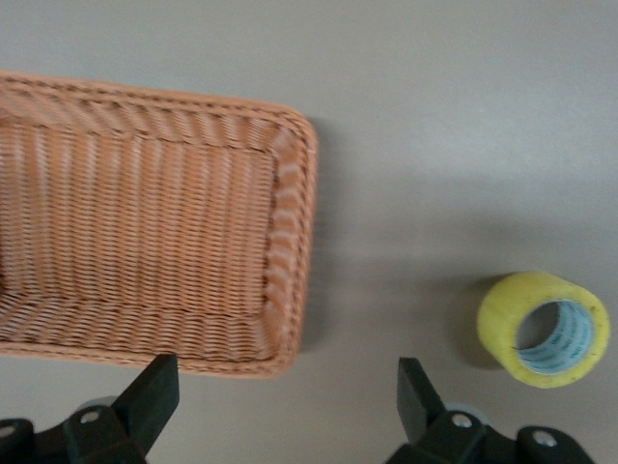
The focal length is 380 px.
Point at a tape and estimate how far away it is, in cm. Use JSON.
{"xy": [575, 345], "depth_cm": 38.3}
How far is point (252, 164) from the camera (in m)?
0.365
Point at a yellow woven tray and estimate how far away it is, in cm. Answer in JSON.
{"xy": [157, 207], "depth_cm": 37.1}
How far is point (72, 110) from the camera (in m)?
0.323
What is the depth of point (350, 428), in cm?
43.0
